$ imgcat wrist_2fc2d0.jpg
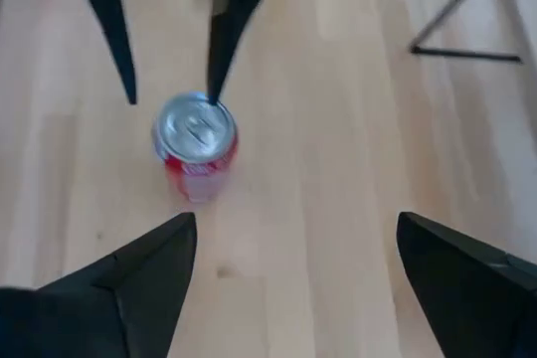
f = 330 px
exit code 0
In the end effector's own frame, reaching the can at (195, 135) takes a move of 62 mm to the left, 5 mm up and 130 mm forward.
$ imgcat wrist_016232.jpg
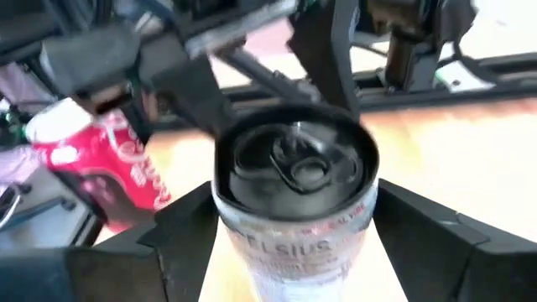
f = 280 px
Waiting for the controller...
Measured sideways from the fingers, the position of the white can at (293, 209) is 3 mm to the left.
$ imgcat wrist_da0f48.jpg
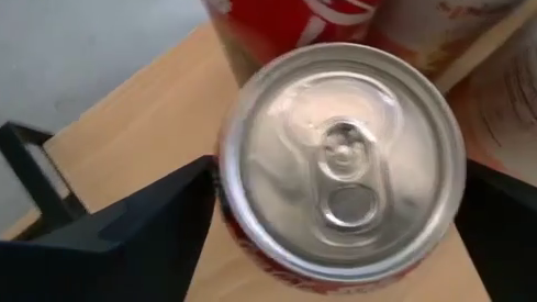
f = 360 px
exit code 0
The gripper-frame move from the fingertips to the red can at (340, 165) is 1 mm to the right, 16 mm up and 25 mm back.
